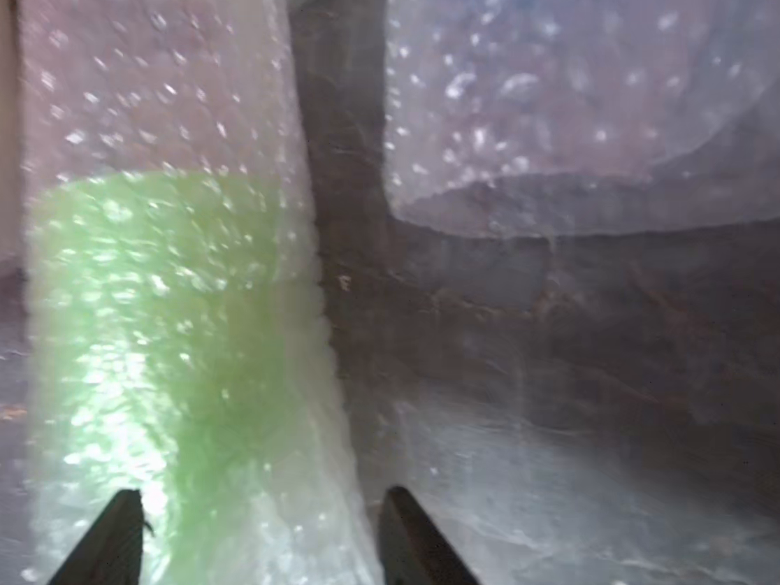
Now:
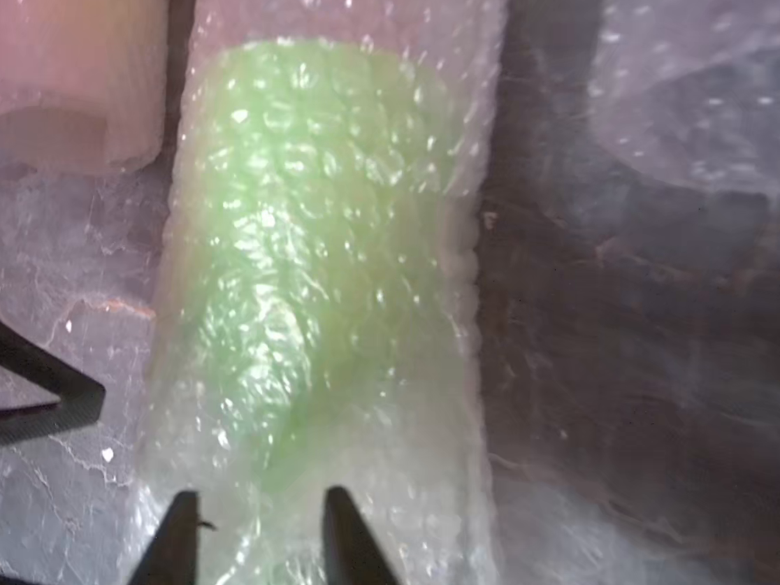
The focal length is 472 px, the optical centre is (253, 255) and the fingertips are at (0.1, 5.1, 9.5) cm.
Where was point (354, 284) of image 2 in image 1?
[200, 392]
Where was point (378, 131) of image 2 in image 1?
[196, 244]
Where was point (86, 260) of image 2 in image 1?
out of view
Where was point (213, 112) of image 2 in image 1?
[45, 250]
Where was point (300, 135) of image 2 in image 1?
[124, 265]
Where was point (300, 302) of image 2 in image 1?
[152, 423]
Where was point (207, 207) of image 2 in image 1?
[56, 345]
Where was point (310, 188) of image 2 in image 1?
[143, 312]
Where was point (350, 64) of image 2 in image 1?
[158, 191]
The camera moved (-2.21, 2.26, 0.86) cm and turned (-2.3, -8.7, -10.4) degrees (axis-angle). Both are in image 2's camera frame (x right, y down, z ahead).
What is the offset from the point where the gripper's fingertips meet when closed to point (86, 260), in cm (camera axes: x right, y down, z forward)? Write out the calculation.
In image 1: out of view, so can't triangulate
Depth ≈ 29.5 cm
Right of the camera = (x − centre x) × depth ÷ focal length = (86 − 253) × 29.5 ÷ 472 = -10.4 cm
Down from the camera = (y − centre y) × depth ÷ focal length = (260 − 255) × 29.5 ÷ 472 = 0.3 cm
From the fingertips = (right, down, depth) − fingertips = (-10.4, 0.3, 29.5) − (0.1, 5.1, 9.5) = (-10.5, -4.8, 20.0) cm
Between the fingers? no
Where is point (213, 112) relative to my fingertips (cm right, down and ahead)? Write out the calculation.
In image 1: (45, 250)
Lens distortion: small, but non-square pixels can throw off triangulation
Depth ≈ 13.3 cm
Right of the camera ≈ -1.1 cm
Down from the camera ≈ -3.8 cm
From the fingertips = (right, down, depth) − fingertips = (-1.1, -3.8, 13.3) − (0.1, 5.1, 9.5) = (-1.2, -8.9, 3.8) cm
Between the fingers? no
